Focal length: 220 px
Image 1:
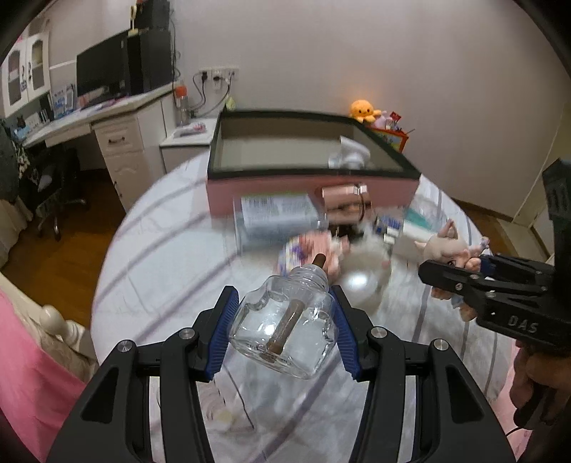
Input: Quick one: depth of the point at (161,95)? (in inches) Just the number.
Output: 35.1
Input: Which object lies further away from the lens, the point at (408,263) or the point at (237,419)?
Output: point at (408,263)
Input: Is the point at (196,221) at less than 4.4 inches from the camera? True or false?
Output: False
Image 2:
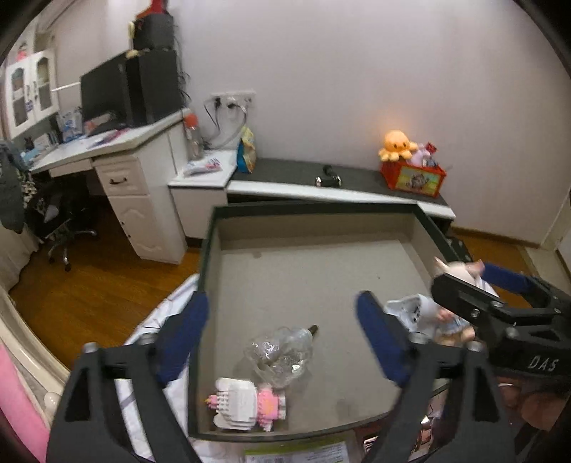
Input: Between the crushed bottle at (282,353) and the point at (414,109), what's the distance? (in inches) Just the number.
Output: 51.3
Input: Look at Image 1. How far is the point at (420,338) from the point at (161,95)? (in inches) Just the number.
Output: 53.9
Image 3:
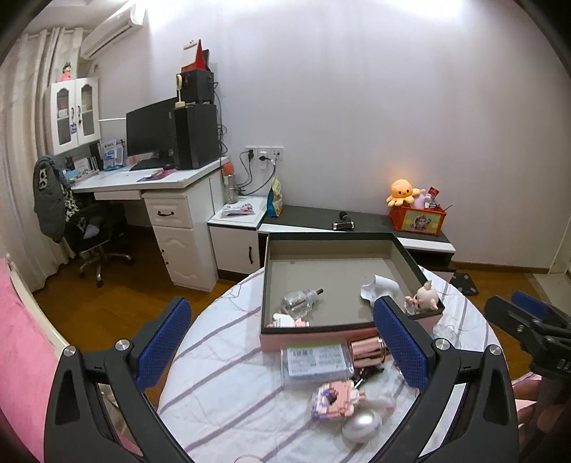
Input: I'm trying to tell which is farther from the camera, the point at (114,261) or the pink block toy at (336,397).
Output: point at (114,261)
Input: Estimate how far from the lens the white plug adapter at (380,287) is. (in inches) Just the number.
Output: 12.5
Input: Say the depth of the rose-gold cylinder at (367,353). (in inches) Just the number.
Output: 9.1
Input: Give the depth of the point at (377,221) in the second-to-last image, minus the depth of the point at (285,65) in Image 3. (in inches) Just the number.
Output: -29.4
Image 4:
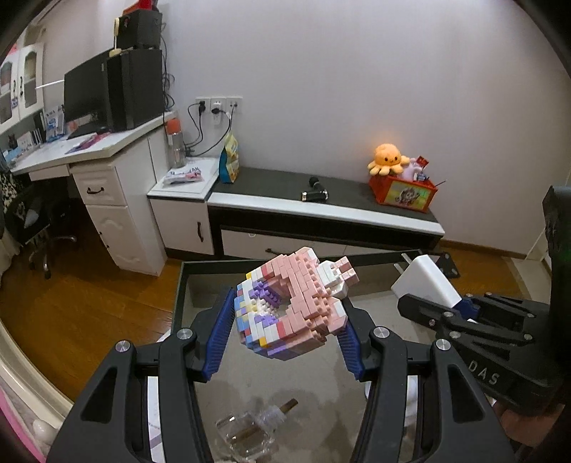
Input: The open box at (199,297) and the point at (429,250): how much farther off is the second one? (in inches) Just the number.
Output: 29.6
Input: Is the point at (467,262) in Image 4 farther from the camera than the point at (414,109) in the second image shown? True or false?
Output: True
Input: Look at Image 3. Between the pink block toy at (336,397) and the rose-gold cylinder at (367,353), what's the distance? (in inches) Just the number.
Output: 2.8
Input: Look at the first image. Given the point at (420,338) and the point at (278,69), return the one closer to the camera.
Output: point at (420,338)
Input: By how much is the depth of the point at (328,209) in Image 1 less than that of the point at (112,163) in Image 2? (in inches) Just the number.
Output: 19.1
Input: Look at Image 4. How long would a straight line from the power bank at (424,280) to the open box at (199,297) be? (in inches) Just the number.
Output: 8.4
